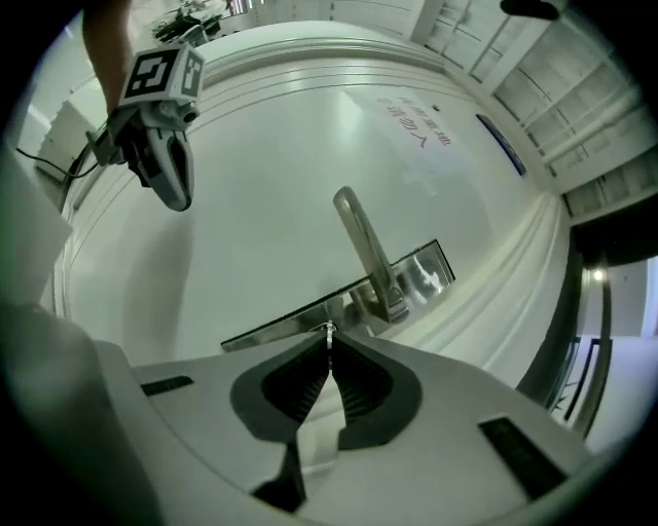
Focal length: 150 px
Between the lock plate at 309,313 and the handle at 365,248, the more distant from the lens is the lock plate.
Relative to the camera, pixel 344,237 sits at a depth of 205 millimeters.
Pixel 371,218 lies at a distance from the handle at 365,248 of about 96 millimeters.
